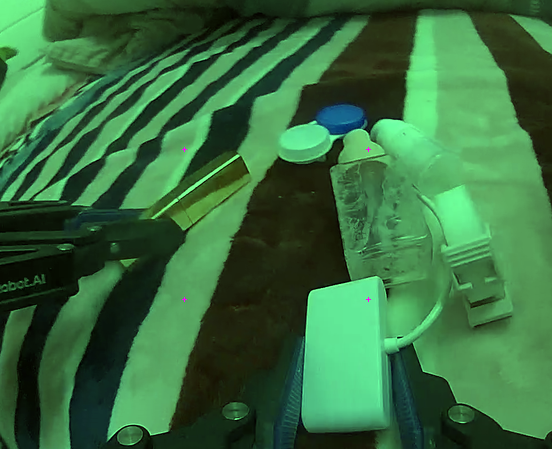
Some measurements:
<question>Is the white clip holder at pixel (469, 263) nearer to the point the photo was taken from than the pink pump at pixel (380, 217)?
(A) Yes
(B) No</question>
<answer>A</answer>
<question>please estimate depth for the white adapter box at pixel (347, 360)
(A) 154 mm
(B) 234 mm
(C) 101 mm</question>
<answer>C</answer>
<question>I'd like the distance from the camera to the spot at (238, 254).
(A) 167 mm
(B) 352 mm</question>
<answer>A</answer>
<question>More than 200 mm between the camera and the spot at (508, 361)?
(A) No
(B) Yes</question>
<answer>A</answer>
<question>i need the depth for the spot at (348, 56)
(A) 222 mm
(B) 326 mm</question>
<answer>B</answer>
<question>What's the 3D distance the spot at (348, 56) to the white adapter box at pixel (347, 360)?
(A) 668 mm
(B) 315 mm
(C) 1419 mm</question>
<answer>B</answer>
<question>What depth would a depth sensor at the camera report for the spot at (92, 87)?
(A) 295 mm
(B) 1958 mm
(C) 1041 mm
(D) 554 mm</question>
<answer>D</answer>
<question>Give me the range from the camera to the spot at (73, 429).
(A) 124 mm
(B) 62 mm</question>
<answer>A</answer>
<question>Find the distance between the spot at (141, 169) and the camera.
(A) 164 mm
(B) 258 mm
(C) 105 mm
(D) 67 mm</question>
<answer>B</answer>
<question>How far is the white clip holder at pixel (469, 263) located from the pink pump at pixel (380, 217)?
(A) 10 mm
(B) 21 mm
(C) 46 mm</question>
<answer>C</answer>
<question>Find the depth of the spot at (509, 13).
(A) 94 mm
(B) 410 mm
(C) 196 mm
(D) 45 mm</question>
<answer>B</answer>
